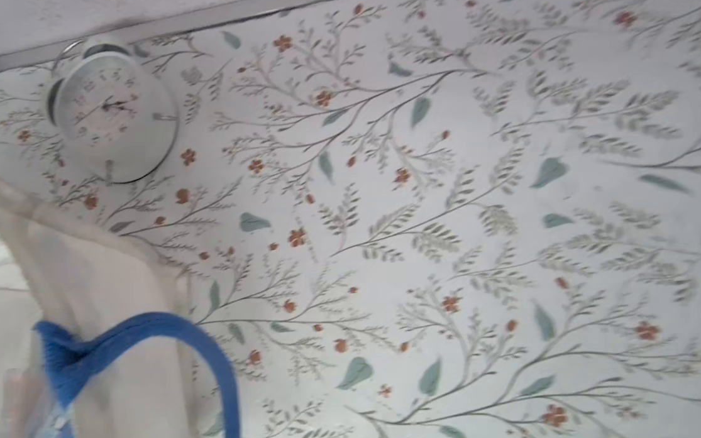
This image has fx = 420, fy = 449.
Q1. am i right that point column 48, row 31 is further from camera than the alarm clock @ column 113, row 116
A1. Yes.

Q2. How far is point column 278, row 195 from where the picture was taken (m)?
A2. 0.410 m.

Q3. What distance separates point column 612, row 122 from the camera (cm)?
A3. 42.0 cm.

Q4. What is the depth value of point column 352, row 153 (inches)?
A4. 16.5 in.

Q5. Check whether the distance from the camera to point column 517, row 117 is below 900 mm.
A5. Yes.

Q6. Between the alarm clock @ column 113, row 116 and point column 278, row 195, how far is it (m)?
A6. 0.180 m.

